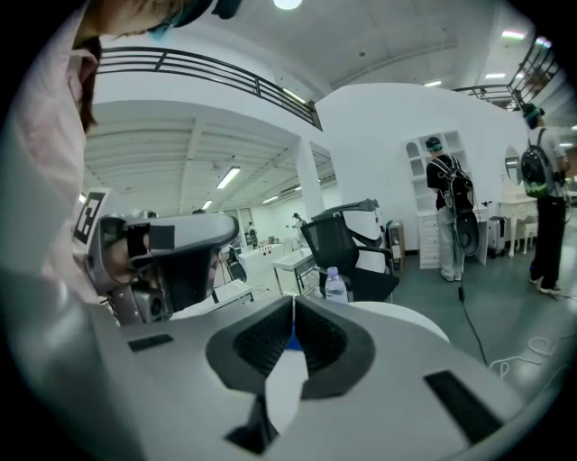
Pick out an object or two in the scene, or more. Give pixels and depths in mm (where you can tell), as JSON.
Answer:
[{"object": "water bottle", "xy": [335, 284]}, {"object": "black office chair", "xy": [347, 239], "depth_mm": 1199}]

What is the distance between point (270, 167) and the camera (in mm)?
3196

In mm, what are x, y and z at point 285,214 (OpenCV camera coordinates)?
(-375, -574, 5629)

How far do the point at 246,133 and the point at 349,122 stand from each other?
1.939 m

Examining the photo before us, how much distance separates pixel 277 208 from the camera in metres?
5.828

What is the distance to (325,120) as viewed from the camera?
2.456 meters

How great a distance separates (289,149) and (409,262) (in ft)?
10.129

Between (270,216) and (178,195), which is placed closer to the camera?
(178,195)

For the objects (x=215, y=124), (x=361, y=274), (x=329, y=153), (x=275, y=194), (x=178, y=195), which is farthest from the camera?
(x=275, y=194)

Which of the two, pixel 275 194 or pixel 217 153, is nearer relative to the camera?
pixel 217 153

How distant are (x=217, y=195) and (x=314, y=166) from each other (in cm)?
393.6

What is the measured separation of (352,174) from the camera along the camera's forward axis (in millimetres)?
2372

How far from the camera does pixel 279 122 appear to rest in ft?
5.391

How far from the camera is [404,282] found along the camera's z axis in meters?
1.327

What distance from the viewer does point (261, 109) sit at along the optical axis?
1.435 meters

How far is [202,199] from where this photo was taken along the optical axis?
427.0cm

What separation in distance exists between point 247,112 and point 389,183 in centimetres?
235.5

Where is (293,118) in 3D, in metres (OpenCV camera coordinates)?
(-0.015, -1.812, 1.866)
